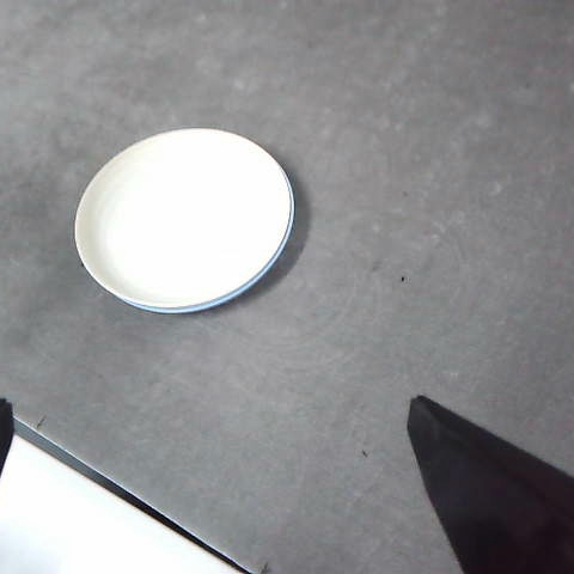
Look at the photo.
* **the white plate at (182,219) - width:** 7.9 inches
